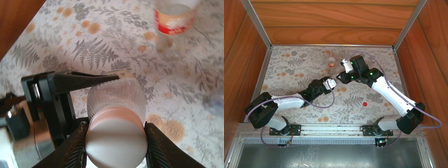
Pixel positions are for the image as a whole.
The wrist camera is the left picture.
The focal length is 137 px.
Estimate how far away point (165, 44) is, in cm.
34.3
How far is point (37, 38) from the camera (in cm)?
50.5
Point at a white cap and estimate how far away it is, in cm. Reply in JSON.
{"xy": [115, 145], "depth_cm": 8.2}
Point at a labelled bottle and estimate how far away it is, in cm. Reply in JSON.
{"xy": [173, 19], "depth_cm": 19.0}
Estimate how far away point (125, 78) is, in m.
0.166
